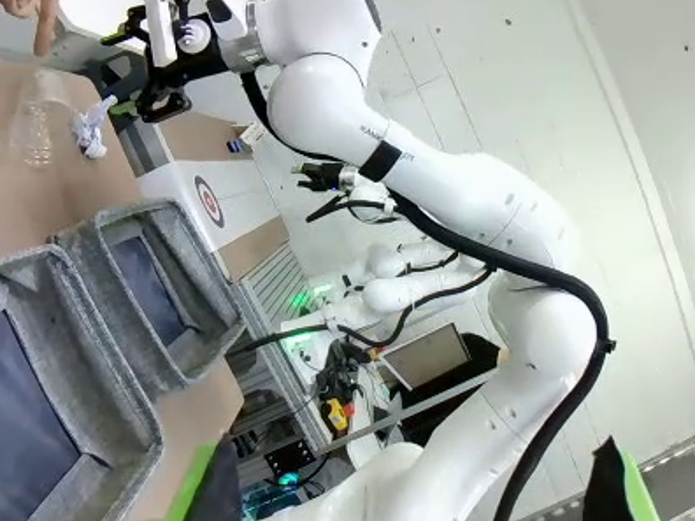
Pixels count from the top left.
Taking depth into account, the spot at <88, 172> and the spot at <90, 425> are 40.8 cm apart.
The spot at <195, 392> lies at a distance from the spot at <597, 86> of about 320.6 cm.
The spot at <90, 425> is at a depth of 56.8 cm.
